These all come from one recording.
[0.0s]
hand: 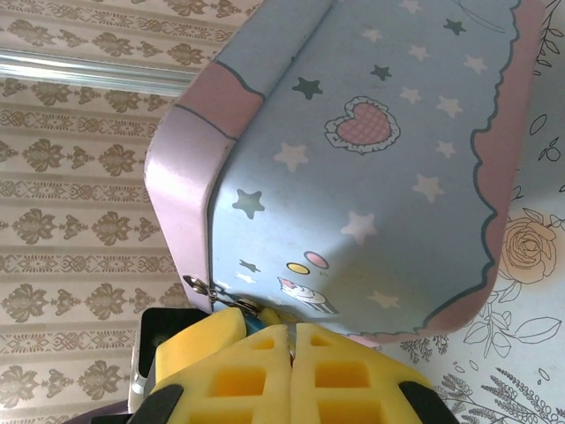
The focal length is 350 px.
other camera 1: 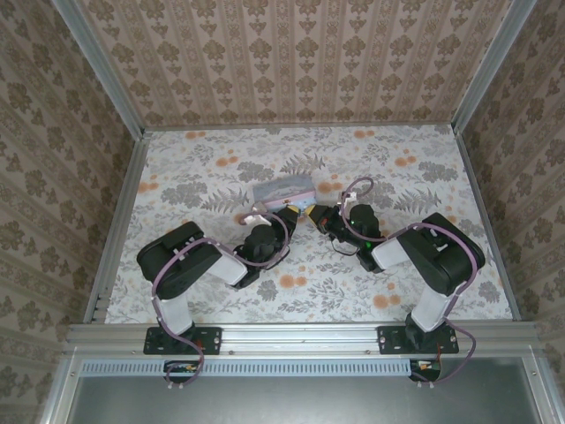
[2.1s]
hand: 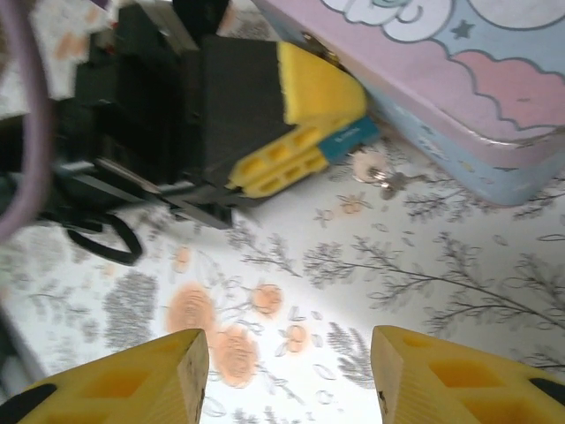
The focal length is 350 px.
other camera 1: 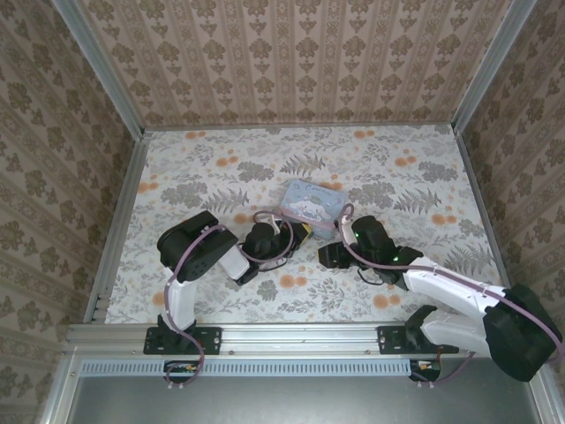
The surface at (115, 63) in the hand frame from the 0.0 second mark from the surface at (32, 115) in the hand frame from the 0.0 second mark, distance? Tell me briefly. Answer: They're about 210 mm apart.
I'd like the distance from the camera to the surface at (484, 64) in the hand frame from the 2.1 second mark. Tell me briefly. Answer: 96 mm.
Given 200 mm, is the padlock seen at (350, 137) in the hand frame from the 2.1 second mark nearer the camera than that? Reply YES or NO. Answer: YES
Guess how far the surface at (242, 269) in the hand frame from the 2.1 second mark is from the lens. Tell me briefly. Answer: I'd estimate 205 mm.
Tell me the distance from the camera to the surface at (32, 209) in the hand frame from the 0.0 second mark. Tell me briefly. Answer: About 666 mm from the camera.
